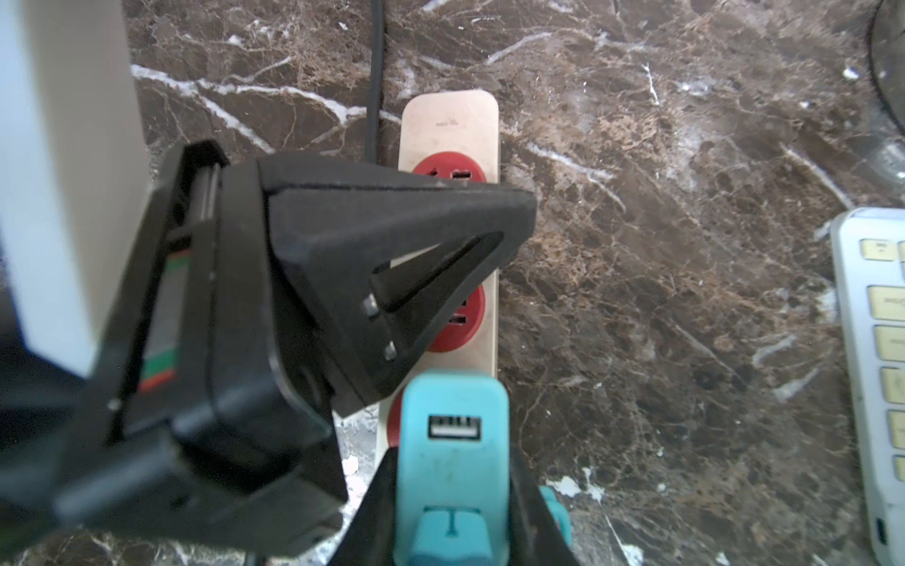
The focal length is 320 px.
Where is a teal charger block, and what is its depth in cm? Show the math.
Pixel: (454, 427)
Endpoints: (398, 468), (508, 468)
Size in the image = 508 − 398 = 110 px
Physical size ≈ 2.5 cm
Depth = focal length × physical size ÷ size in the image = 320 × 2.5 ÷ 110 = 7.3 cm
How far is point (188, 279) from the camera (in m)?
0.056
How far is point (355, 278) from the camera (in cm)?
7.2
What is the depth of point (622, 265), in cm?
15.9
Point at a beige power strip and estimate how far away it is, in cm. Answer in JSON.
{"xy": [448, 120], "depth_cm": 14.5}
